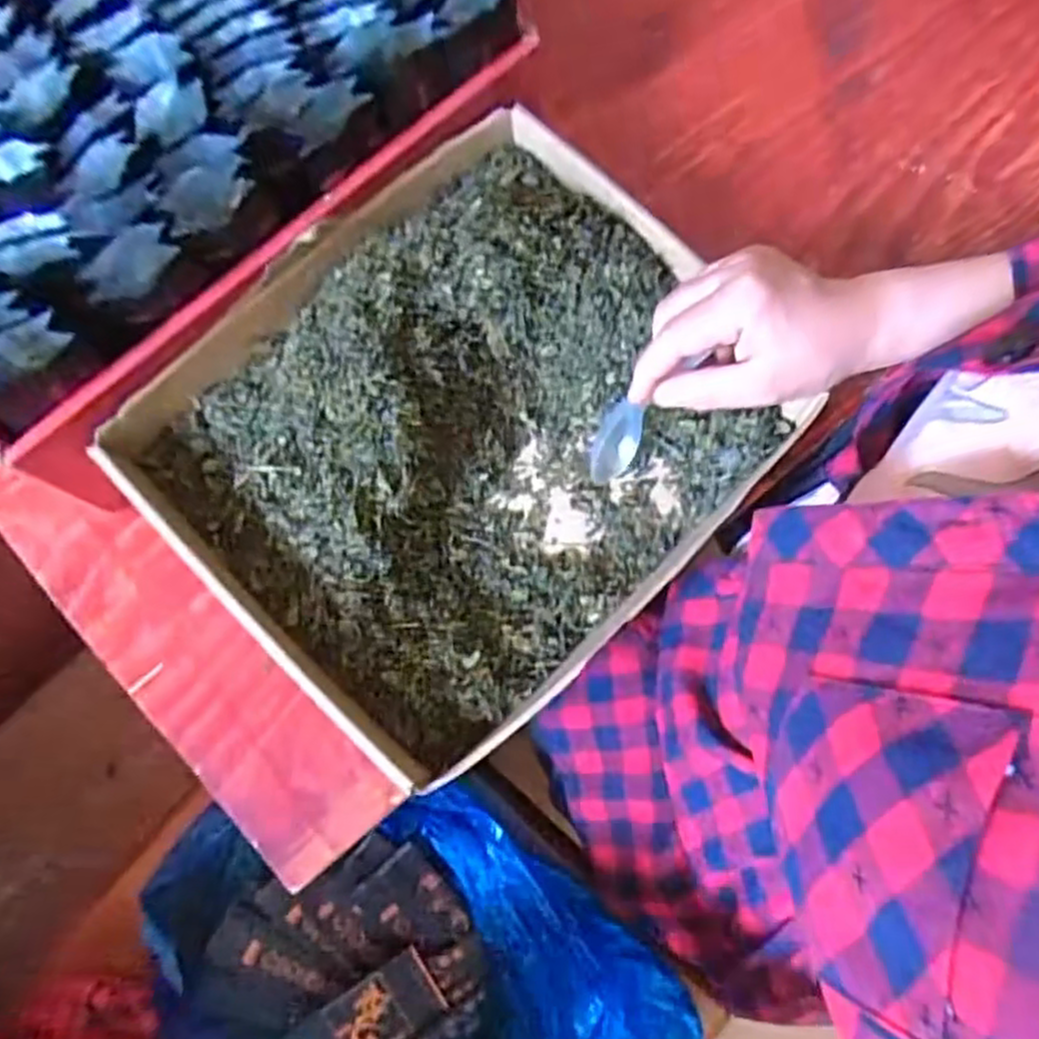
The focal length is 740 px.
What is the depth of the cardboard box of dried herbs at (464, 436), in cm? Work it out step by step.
Edge pixels: (247, 630), (677, 238)
True size: about 34.7 cm
Size in the image = sqrt((677 - 247)^2 + (630 - 238)^2) = 582 px
Depth = focal length * true size / size in the image = 740 * 34.7 / 582 = 44.1 cm
